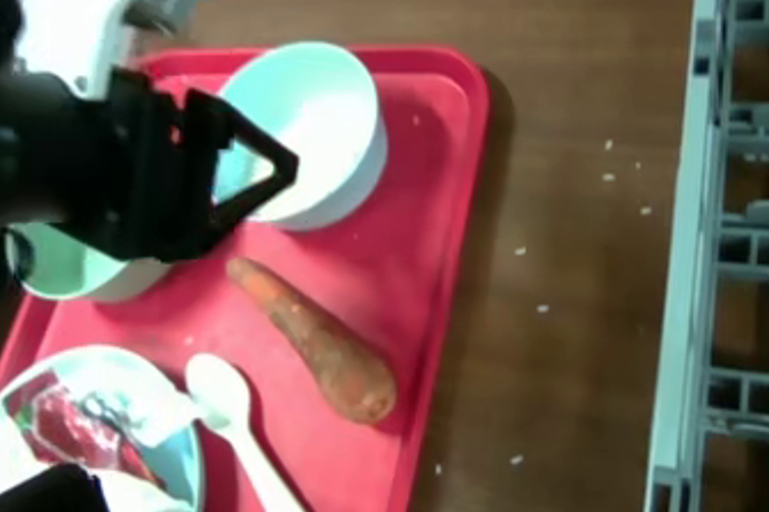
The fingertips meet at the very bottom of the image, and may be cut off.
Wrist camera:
Before grasping the carrot, does the gripper need to go left? True or false?
true
Could you estimate how far the carrot is from the camera? A rough figure will do.
38 centimeters
